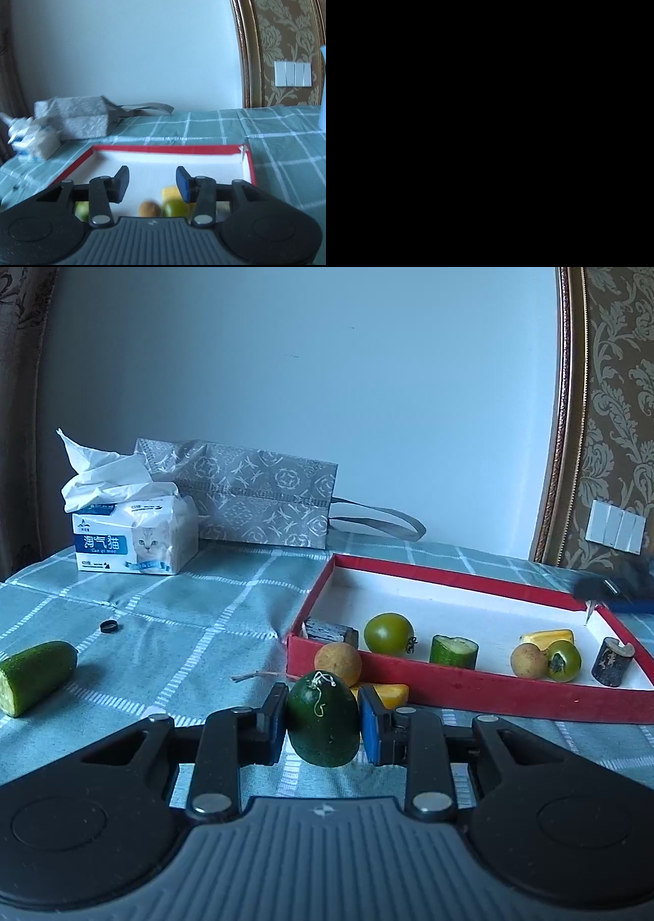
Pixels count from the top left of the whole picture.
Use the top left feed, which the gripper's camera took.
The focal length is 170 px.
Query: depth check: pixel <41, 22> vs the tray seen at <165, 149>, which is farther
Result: pixel <41, 22>
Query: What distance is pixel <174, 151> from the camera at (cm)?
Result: 31.5 centimeters
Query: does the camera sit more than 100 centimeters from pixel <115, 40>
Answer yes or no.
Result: no
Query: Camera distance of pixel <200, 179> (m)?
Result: 0.096 meters
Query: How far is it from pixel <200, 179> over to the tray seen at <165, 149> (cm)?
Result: 22.5 centimeters
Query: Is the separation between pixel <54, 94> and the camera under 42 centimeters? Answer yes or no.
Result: no
